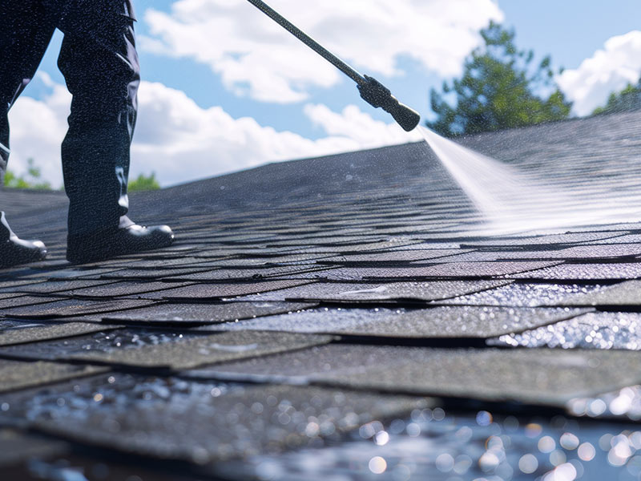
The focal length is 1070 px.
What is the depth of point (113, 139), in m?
1.994
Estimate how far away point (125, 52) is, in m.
1.962
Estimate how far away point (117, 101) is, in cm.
197.8
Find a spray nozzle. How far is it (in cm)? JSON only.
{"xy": [388, 103], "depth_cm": 210.9}
